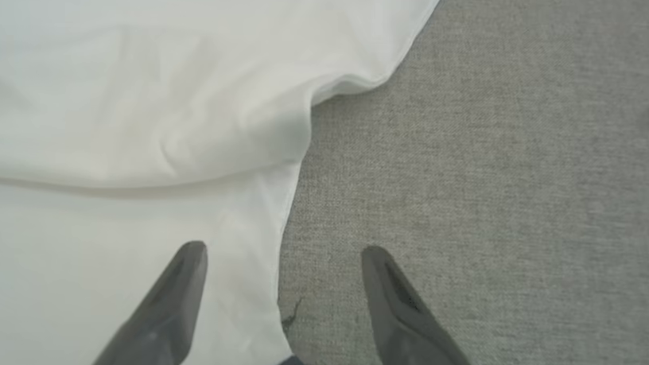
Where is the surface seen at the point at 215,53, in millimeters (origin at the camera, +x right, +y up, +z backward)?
(-47, 56, -170)

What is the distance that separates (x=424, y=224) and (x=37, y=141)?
155mm

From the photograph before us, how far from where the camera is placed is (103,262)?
132mm

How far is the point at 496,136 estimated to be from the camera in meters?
0.161

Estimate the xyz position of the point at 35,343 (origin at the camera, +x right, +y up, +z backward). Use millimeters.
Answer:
(-99, -55, -117)

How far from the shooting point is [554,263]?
143 millimetres

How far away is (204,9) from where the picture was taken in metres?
0.182

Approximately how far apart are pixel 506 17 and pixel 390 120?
0.076 metres

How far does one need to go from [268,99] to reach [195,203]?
0.163 feet

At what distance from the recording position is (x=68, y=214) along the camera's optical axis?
139 mm

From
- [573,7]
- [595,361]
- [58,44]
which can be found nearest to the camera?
[595,361]

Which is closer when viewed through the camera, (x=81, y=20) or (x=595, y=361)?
(x=595, y=361)

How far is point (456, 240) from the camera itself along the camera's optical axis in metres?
0.143

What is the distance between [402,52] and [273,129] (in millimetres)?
68

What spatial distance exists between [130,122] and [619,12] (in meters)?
0.219

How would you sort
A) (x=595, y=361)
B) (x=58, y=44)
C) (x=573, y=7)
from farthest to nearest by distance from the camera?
(x=573, y=7) > (x=58, y=44) > (x=595, y=361)

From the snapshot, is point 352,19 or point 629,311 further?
point 352,19

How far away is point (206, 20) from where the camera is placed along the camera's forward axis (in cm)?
17.9

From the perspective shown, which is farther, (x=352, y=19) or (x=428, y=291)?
(x=352, y=19)

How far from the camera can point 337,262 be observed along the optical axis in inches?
5.35

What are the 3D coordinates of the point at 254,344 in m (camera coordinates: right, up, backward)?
(-0.023, -0.053, -0.123)

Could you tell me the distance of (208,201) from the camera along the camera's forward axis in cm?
14.5

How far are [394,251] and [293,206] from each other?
0.039 meters
